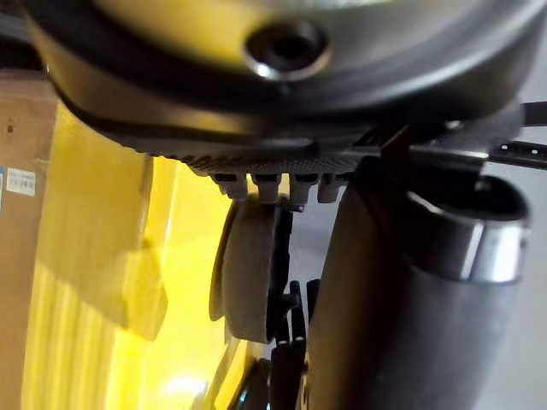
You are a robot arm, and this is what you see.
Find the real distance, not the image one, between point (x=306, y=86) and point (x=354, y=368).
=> About 6.5 centimeters apart.
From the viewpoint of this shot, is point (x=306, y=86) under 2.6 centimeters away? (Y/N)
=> N.
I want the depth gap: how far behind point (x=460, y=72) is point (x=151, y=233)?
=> Just about 6.6 centimeters.
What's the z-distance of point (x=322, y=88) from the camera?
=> The camera is 4.7 centimeters from point (x=322, y=88).
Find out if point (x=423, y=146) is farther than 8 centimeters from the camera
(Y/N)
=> N.
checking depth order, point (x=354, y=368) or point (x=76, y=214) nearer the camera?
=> The nearer one is point (x=354, y=368).
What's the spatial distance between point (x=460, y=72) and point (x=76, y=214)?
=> 13.8 centimeters or so.
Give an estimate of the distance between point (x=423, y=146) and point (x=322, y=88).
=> Roughly 2.6 centimeters.
